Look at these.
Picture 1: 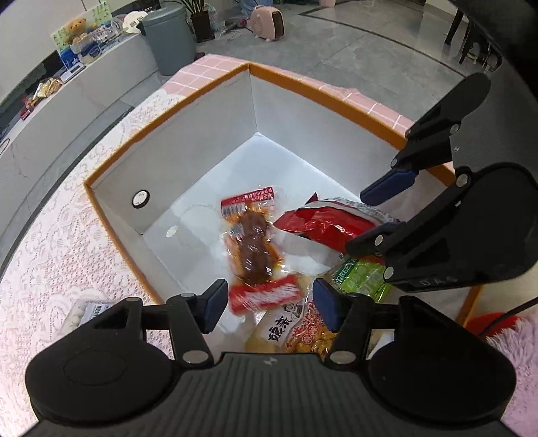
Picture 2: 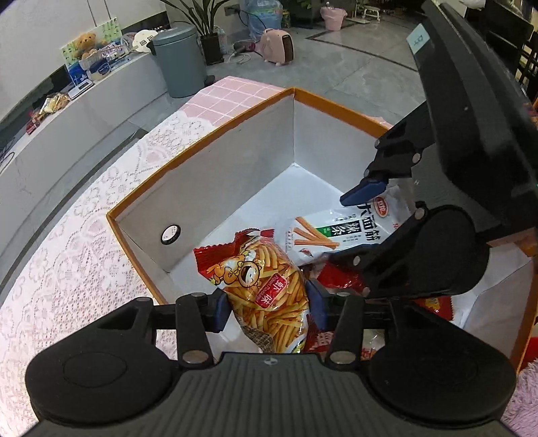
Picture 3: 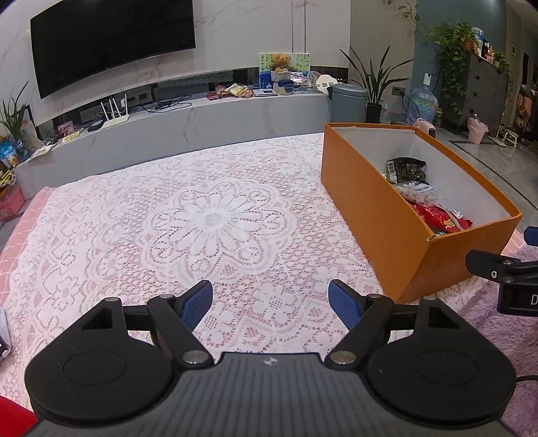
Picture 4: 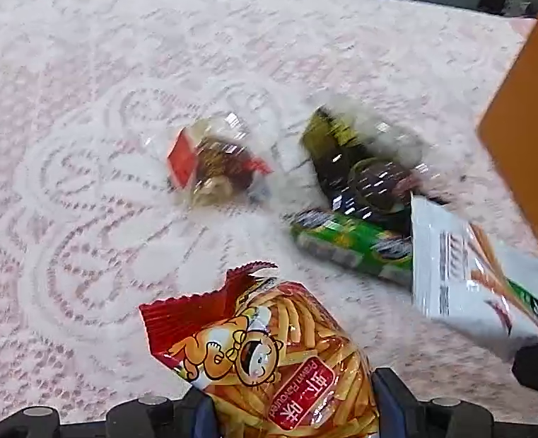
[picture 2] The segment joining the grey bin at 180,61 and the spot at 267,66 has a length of 57.0 centimeters.
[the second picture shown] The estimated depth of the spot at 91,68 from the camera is 87.1 centimeters.
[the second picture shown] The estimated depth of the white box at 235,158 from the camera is 22.6 centimeters.
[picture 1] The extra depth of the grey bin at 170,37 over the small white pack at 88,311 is 73.8 centimeters.
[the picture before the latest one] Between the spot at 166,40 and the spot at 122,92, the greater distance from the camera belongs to the spot at 122,92.
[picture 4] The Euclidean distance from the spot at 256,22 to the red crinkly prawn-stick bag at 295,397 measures 38.2 centimeters.
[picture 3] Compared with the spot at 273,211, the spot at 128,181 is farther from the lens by 10.1 centimeters.
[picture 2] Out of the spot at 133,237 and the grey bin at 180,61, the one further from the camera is the grey bin at 180,61.
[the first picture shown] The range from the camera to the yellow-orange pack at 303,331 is 18.5 centimeters.
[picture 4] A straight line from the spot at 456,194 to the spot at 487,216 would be 2.6 centimeters long.
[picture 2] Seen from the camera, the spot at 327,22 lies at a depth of 178.2 centimeters.
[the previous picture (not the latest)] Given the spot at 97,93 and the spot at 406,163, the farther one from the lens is the spot at 97,93.
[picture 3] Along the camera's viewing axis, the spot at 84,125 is 136.0 centimeters out.
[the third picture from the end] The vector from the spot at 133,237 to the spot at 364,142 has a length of 21.9 centimeters.
